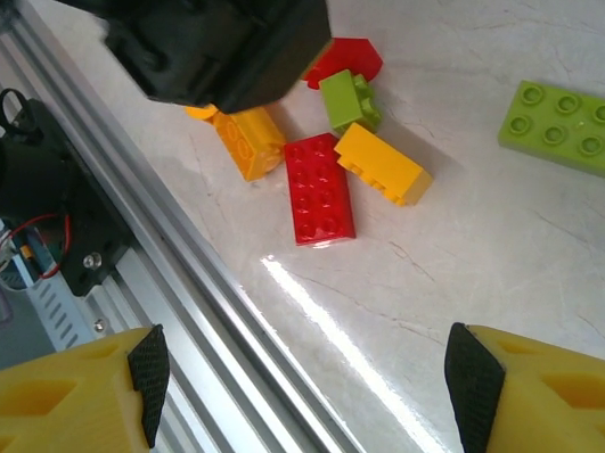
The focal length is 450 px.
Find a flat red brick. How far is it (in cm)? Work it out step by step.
Location: (321, 188)
Opposite edges: (312, 137), (326, 243)
Span in pixels = sqrt((326 - 312)**2 + (243 - 137)**2) = 107 px
True span ~ 6.4 cm
Distance = focal length * true span / span in pixels = 450 * 6.4 / 107 = 26.9 cm
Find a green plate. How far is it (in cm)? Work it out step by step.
Location: (583, 129)
Opposite edges: (571, 166), (593, 96)
Span in pixels = sqrt((593 - 571)**2 + (166 - 96)**2) = 73 px
True span ~ 3.4 cm
Distance = focal length * true span / span in pixels = 450 * 3.4 / 73 = 21.0 cm
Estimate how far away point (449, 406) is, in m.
0.230
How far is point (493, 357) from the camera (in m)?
0.073
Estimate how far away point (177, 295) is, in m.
0.321
